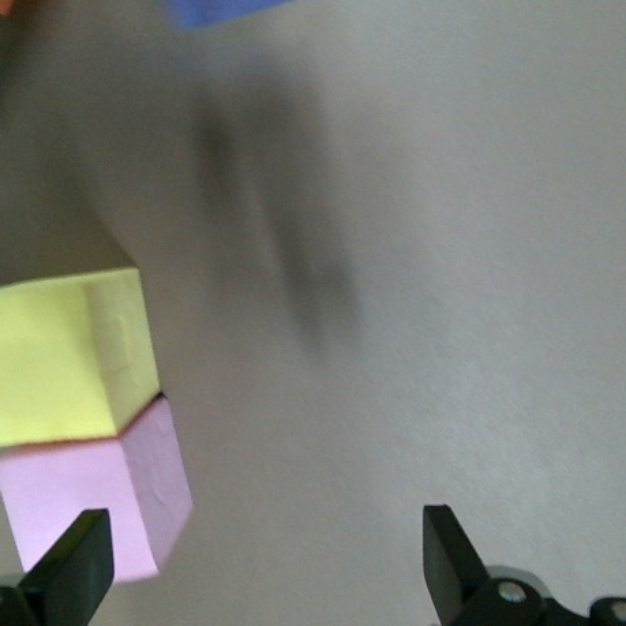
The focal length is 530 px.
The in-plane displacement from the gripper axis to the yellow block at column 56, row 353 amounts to 9cm left and 4cm up.
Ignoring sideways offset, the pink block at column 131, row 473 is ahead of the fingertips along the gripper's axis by 6cm.
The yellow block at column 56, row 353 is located 11cm from the end effector's fingertips.
